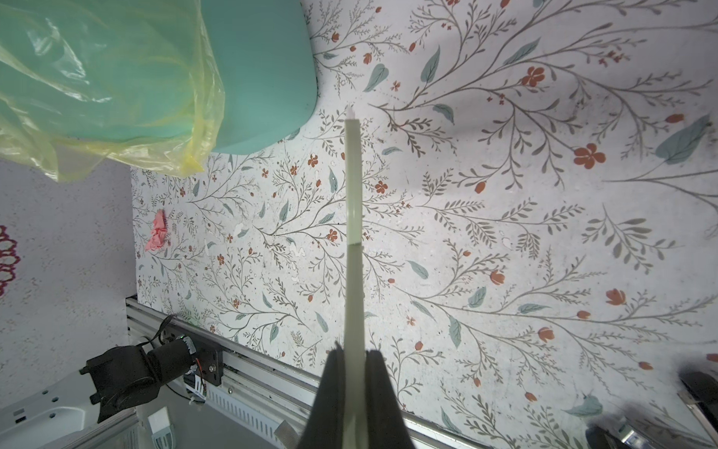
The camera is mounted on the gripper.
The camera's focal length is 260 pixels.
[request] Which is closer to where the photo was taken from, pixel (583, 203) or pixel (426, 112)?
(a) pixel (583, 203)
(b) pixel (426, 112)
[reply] a
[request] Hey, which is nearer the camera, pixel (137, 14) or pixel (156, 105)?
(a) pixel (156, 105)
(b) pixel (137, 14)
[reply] b
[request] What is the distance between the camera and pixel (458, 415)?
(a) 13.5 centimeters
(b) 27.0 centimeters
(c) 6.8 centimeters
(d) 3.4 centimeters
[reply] b
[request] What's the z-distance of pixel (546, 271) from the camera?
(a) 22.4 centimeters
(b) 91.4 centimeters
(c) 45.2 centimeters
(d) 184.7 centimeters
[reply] a
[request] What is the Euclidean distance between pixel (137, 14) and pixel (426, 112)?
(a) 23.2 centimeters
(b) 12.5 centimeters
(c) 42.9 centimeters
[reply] a
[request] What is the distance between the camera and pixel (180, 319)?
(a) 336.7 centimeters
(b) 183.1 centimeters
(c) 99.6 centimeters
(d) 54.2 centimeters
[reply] d
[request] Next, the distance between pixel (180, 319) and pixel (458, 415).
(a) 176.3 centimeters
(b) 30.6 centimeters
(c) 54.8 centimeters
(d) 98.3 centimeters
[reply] c
